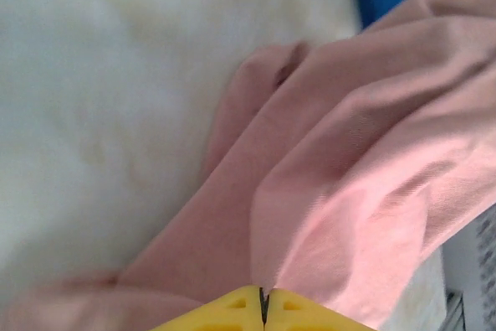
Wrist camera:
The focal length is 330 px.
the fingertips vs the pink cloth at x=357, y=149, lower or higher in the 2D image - lower
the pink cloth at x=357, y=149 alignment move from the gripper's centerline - 3.9 centimetres right, then 2.4 centimetres up
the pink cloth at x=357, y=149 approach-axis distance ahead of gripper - 6.4 centimetres
